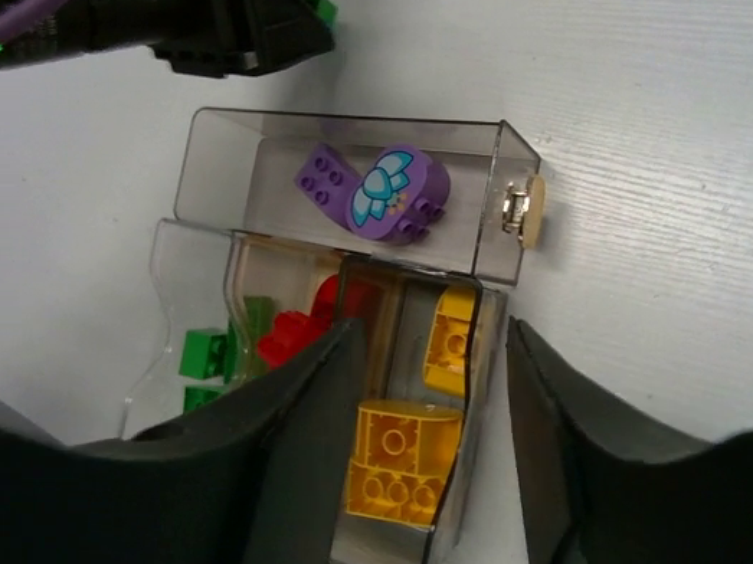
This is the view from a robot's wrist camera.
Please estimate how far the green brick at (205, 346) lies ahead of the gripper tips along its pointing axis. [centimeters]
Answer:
That'd be 12.0 cm.
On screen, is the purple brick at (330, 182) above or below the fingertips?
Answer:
In the camera image, the purple brick at (330, 182) is above the fingertips.
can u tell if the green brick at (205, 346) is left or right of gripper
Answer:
left
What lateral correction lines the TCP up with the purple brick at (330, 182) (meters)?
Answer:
About 0.079 m left, I think.
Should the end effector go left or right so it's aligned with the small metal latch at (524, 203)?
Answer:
Going by the photo, right.
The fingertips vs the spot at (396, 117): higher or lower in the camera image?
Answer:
The fingertips are lower in the camera image.
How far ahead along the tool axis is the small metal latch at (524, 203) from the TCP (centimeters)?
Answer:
That'd be 12.9 cm.
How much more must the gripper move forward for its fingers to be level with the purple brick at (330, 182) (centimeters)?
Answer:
It's 19.3 cm.
